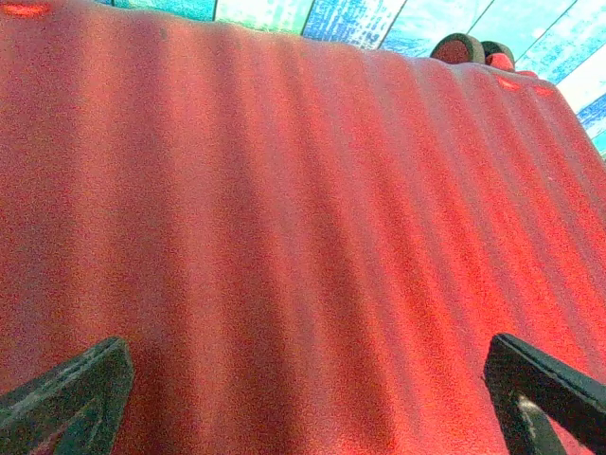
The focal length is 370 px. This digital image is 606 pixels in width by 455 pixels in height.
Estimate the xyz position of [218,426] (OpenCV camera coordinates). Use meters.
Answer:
(-0.023, 0.053, 0.098)

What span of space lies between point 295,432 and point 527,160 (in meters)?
0.181

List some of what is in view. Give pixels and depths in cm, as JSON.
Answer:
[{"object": "small wheel", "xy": [457, 47], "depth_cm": 29.5}]

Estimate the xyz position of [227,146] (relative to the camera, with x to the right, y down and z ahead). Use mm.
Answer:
(-28, -30, 136)

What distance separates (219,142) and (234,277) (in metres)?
0.051

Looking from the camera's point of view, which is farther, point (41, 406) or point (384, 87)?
point (384, 87)

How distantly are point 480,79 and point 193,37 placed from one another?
0.162 metres

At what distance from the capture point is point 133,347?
0.329 ft

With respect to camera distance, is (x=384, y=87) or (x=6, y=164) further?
(x=384, y=87)

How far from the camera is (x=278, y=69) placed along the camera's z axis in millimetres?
161

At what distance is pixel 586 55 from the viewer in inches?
18.83

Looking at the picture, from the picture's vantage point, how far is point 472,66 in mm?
219

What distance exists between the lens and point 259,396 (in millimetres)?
106

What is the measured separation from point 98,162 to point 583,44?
582 millimetres

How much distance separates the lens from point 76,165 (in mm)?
115

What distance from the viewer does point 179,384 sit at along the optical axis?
0.324 feet

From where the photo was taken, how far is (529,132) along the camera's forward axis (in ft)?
0.687

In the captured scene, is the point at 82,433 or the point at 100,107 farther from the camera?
the point at 100,107
